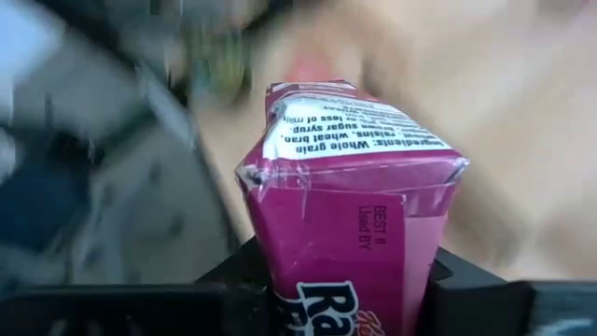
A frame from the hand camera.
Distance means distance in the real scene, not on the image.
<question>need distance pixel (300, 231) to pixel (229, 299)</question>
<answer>Approx. 24 mm.</answer>
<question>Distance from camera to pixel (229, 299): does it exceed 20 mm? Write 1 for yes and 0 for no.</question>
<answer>1</answer>
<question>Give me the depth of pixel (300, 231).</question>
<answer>Approx. 59 mm.</answer>
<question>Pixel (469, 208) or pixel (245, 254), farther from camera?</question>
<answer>Pixel (469, 208).</answer>
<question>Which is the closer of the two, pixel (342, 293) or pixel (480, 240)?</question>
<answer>Pixel (342, 293).</answer>
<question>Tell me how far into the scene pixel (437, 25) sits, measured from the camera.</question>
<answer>Approx. 479 mm.</answer>
